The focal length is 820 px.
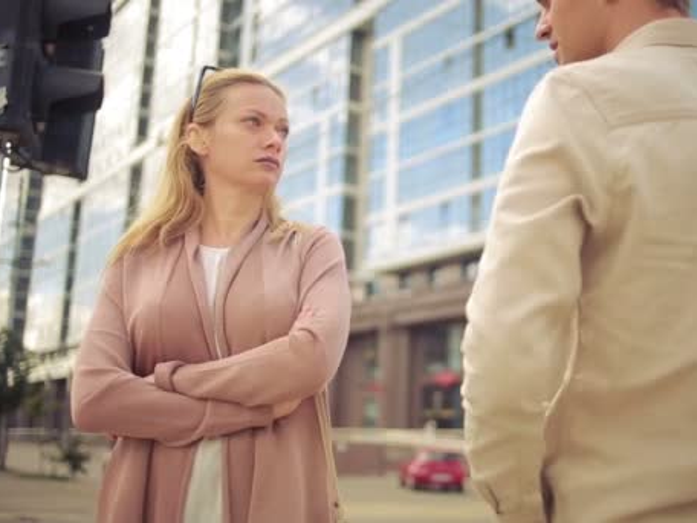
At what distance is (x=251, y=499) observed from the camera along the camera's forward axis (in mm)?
1623

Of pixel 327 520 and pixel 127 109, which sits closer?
pixel 327 520

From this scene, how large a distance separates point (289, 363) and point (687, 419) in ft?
2.81

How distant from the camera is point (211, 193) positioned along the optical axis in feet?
6.62

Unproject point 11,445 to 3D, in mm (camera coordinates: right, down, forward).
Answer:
(-1899, 1039, 4723)

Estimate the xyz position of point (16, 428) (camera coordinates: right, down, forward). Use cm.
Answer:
(-208, 105, 524)

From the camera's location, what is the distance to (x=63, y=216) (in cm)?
620

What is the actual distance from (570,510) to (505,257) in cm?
33

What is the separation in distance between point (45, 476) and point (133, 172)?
80.7 inches

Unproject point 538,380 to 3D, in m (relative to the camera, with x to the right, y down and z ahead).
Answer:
(0.23, 0.14, 0.97)

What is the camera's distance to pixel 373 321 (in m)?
33.5

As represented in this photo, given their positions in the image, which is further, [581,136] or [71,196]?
[71,196]

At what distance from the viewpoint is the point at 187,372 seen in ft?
5.52

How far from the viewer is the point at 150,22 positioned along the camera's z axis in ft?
16.5

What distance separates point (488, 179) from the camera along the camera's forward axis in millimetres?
29126

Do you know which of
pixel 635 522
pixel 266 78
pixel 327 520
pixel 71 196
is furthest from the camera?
pixel 71 196

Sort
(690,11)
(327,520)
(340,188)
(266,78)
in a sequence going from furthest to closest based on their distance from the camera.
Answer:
(340,188) > (266,78) > (327,520) > (690,11)

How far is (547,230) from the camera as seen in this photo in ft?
3.29

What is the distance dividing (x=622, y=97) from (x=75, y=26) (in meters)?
1.96

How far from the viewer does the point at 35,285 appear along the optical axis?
566cm

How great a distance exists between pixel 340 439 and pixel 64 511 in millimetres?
25631

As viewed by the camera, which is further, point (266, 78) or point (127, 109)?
point (127, 109)

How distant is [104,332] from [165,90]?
382cm
